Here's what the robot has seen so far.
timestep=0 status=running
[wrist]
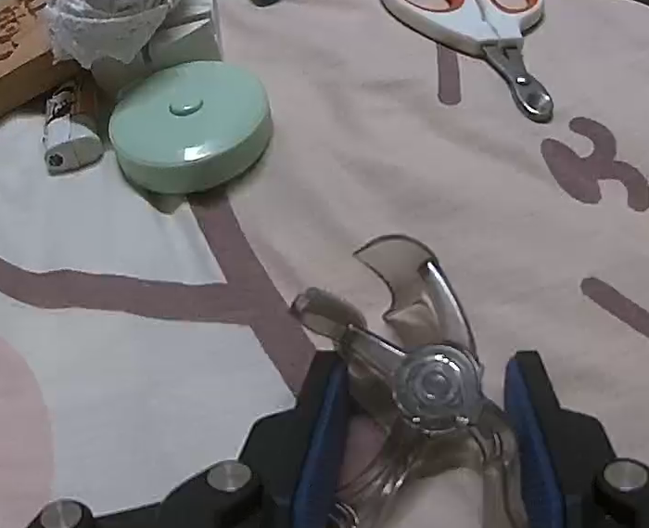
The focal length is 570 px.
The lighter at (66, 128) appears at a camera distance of 16 cm.
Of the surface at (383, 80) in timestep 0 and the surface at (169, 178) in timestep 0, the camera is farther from the surface at (383, 80) in timestep 0.
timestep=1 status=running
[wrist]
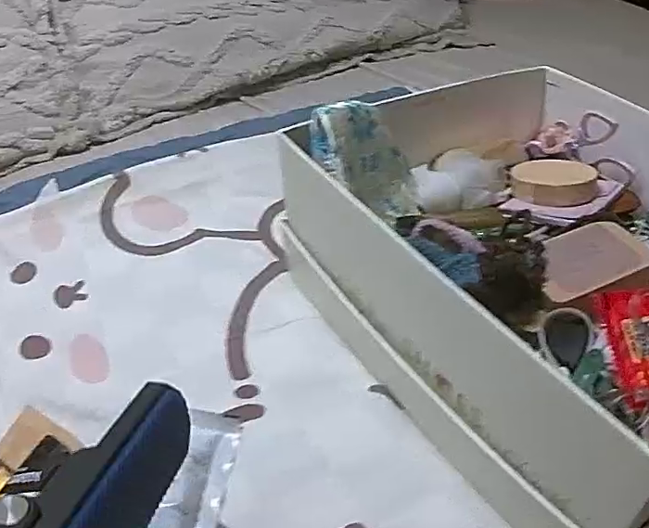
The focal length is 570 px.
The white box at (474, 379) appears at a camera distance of 25 cm.
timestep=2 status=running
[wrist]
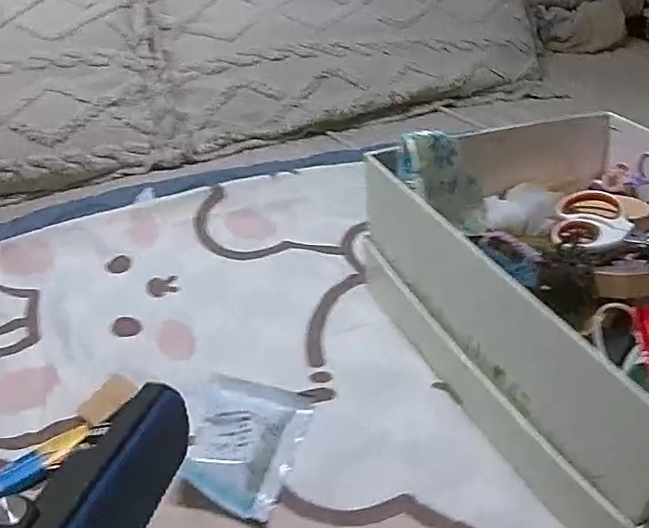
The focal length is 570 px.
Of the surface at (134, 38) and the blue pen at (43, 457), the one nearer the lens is the blue pen at (43, 457).
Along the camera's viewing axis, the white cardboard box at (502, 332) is 29 cm out.
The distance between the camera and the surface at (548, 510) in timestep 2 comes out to 27 cm.
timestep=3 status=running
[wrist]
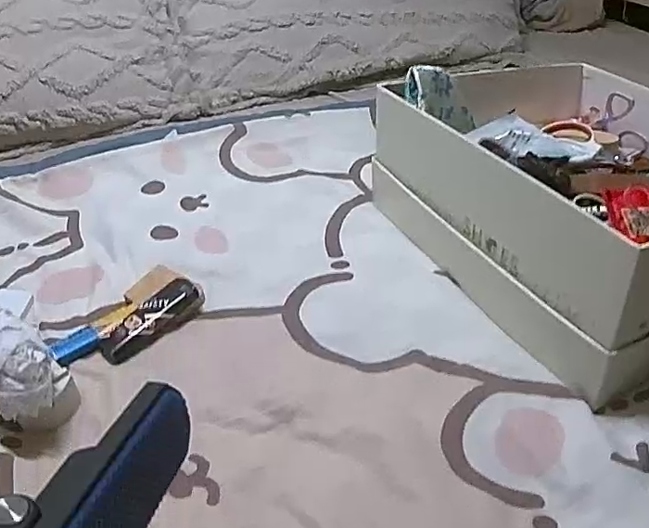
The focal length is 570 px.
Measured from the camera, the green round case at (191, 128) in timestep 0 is 15 cm away.
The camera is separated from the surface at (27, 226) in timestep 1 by 45 cm.
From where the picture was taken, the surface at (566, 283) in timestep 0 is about 13 cm away.
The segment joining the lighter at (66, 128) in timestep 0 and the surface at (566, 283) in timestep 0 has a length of 15 cm.
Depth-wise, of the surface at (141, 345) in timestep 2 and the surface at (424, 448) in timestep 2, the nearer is the surface at (424, 448) in timestep 2.
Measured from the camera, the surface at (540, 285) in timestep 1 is 30 cm away.
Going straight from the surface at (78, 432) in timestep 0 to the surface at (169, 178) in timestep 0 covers 7 cm.
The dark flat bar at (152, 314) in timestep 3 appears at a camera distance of 38 cm.
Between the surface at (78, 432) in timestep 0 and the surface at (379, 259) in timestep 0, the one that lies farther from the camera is the surface at (379, 259) in timestep 0.
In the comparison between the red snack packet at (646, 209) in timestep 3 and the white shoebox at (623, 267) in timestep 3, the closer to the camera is the white shoebox.
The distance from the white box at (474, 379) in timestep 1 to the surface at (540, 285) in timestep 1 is 8 cm.
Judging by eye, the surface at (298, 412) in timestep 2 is 35 cm from the camera.
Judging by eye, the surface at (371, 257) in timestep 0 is 14 cm from the camera.
